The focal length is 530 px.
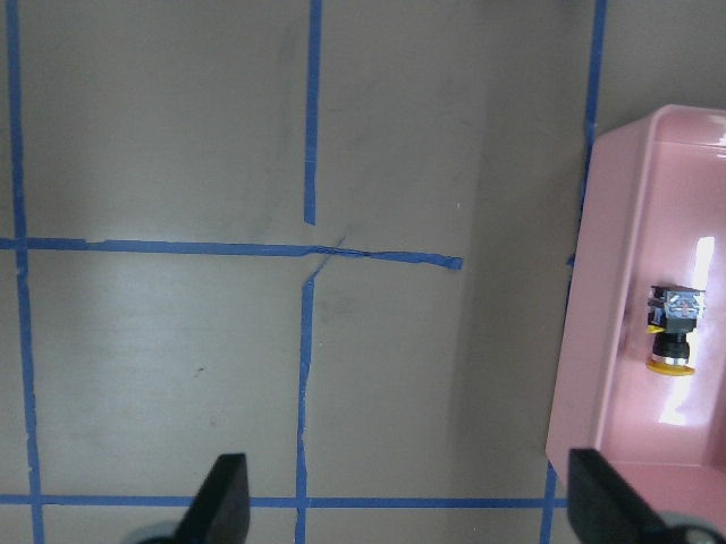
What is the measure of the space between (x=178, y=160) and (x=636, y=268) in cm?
40.7

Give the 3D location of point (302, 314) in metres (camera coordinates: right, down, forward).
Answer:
(-0.054, 0.035, 0.462)

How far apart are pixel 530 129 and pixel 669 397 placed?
280mm

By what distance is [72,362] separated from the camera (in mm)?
459

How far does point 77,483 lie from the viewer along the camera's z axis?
0.476m

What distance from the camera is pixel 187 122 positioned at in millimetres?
433

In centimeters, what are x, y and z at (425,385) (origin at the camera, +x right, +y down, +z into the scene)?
(5.6, 10.1, 47.7)

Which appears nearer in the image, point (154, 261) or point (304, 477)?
point (154, 261)

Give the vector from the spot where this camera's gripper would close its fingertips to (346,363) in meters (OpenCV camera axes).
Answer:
(-0.028, 0.022, 0.310)

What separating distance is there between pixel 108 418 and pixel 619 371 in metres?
0.464

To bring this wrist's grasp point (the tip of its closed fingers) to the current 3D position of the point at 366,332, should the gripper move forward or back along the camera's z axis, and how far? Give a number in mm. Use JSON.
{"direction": "forward", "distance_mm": 307}

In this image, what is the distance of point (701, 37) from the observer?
44.2 cm

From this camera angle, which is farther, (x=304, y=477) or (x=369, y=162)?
(x=304, y=477)

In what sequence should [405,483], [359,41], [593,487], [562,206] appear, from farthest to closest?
[405,483] > [562,206] > [359,41] > [593,487]

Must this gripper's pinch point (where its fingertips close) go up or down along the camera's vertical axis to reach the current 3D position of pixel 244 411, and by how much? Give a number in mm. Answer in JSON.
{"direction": "down", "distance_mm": 66}

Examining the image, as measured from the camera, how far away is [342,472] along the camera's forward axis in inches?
19.14

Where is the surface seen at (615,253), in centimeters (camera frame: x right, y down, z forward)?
(18.3, -1.5, 38.4)

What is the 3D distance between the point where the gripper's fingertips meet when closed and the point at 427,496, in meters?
0.369

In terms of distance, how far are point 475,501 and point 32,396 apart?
16.29 inches

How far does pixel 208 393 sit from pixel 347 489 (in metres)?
0.156

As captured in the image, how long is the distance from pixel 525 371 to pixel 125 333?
35.7cm

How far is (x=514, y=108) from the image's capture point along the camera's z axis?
0.443 metres

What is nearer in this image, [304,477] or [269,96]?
[269,96]

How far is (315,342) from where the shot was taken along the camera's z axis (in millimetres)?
466

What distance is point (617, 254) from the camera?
14.95 inches

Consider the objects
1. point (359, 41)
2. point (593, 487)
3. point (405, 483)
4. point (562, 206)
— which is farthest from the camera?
point (405, 483)

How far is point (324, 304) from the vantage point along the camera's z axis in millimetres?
462
